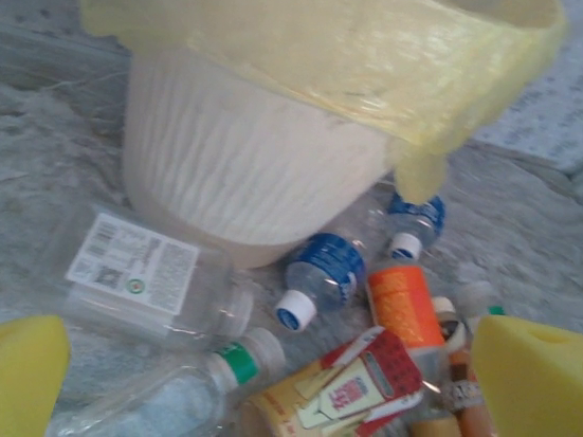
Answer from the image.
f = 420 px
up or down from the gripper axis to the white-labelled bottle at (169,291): Down
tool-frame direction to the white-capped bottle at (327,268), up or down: Down
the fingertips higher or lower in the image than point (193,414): Higher
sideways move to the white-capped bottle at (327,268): Right: 53 mm
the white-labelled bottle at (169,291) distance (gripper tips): 236 mm
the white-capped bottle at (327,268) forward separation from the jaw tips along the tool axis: 230 mm
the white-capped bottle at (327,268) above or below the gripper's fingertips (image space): Above
